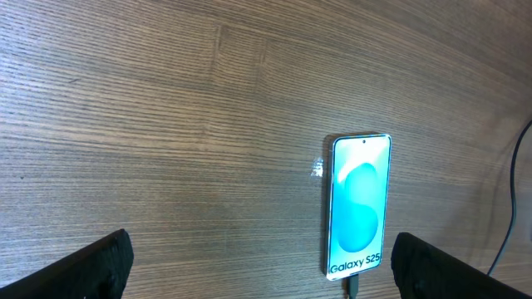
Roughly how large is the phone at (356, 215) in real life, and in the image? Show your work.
True span ≈ 14.5 cm
Endpoints: (354, 274), (361, 135)
Apparent span = √((361 - 354)² + (274 - 135)²) = 139 px
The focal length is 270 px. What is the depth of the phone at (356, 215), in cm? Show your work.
Distance from the camera = focal length × true span / apparent span = 270 × 14.5 / 139 = 28.2 cm
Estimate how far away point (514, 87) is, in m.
0.357
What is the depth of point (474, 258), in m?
0.384
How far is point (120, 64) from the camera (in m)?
0.175
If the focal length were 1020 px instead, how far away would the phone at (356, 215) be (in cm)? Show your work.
Distance from the camera = focal length × true span / apparent span = 1020 × 14.5 / 139 = 106.4 cm
